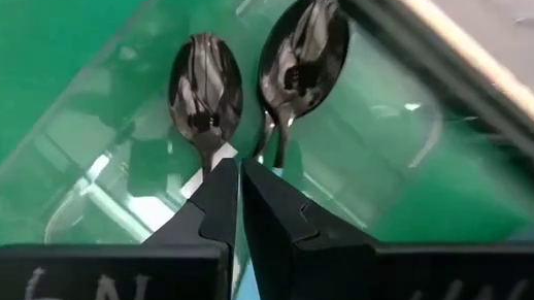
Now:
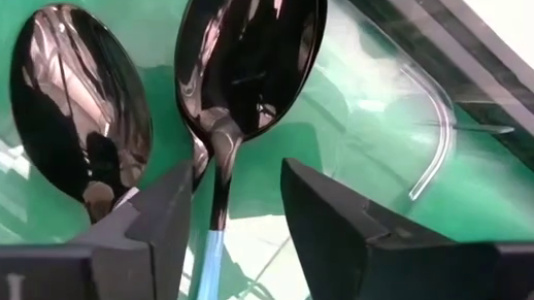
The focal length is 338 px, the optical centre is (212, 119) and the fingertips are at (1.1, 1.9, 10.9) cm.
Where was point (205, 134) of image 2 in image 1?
[272, 108]
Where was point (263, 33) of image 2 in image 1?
[313, 55]
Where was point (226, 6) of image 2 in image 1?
[292, 40]
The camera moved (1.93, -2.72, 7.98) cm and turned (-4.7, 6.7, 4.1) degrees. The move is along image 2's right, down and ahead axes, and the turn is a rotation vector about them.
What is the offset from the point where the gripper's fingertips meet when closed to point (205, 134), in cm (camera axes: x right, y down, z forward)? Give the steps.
In image 1: (272, 108)
Lens distortion: small
Corrected for the turn = (272, 108) rotated by (4.7, -6.7, -4.1) degrees = (230, 78)
Shift in y = 78 - 134 = -56 px
Pixels from centre = 78 - 119 = -41 px
Depth = (focal length × move down - pixels from centre × move ahead) / shift = (338 × (-2.72) - (-41) × 7.98) / (-56) = (-919.36 - (-327.18)) / (-56) = -592.18 / (-56) = 10.6 cm
Right of the camera = (x - centre x) × depth / focal length = (205 - 212) × 10.6 / 338 = -0.2 cm
Down from the camera = (y - centre y) × depth / focal length = (134 - 119) × 10.6 / 338 = 0.5 cm
Offset = (right, down, depth) - fingertips = (-0.2, 0.5, 10.6) - (1.1, 1.9, 10.9) = (-1.3, -1.4, -0.3) cm
Is that point where the fingertips would close? maybe
